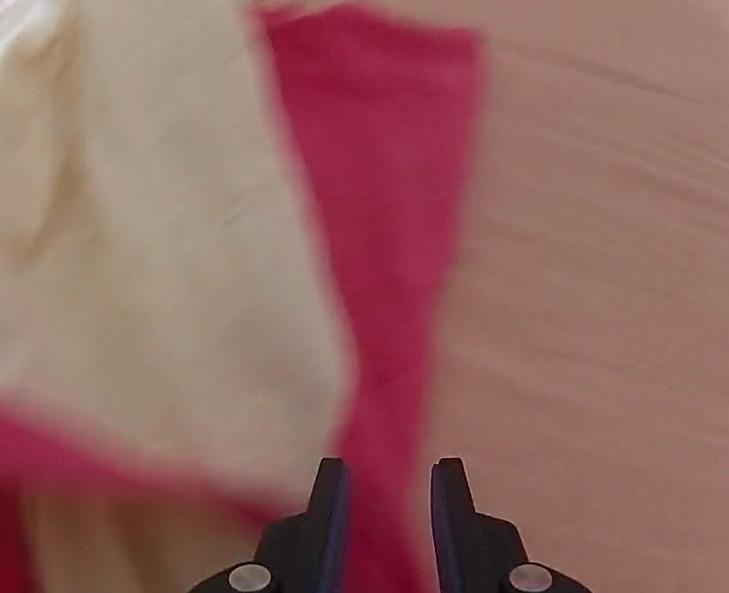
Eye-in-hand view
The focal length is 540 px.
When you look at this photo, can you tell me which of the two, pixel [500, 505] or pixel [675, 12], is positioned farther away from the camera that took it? Pixel [675, 12]
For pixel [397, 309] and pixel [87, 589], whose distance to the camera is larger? Pixel [397, 309]
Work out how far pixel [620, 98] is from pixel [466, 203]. 137 millimeters
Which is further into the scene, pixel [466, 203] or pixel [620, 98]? Pixel [620, 98]
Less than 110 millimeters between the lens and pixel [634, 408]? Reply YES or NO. NO
